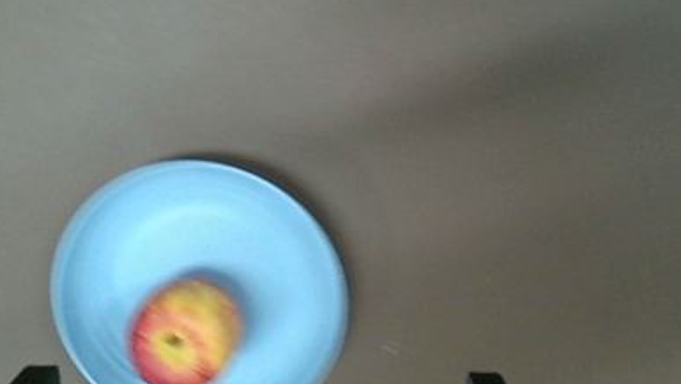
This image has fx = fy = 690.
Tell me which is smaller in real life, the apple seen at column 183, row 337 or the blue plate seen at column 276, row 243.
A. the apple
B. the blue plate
A.
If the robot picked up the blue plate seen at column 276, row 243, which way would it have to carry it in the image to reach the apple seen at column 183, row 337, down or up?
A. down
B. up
A.
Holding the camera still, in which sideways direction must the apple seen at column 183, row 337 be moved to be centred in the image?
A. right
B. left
A.
